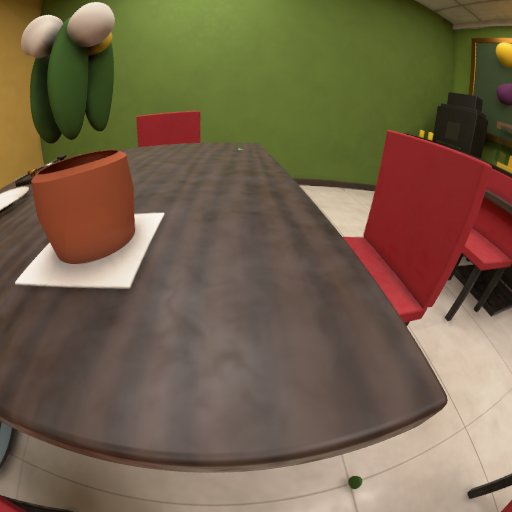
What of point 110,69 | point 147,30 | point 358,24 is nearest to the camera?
point 110,69

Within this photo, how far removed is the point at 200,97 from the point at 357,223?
2181 millimetres

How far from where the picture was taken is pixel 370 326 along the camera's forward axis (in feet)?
0.576

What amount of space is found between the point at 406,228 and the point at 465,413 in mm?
917

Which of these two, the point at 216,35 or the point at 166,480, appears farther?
the point at 216,35

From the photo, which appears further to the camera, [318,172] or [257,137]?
[318,172]

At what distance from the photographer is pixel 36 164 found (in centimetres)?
216.6

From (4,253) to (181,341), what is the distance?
334 mm

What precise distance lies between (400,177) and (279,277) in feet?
2.307

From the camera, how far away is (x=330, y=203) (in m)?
2.544

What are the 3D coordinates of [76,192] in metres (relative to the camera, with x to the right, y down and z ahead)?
(-0.164, -0.058, 0.175)

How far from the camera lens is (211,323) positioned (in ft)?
0.571

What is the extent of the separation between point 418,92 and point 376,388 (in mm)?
3955

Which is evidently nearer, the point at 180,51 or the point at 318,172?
the point at 180,51

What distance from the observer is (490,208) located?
104.9 cm

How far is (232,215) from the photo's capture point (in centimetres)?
33.3

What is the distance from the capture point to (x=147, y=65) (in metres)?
1.976

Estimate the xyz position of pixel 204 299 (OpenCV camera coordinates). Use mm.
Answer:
(-42, 36, 195)

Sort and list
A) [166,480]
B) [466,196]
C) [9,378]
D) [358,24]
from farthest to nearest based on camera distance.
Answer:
[358,24] → [166,480] → [466,196] → [9,378]

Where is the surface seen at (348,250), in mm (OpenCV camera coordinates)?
(108, -6, 272)

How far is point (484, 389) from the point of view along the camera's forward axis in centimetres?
70.3

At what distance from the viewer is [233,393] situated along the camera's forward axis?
0.421 feet

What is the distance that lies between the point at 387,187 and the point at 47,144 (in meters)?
3.817
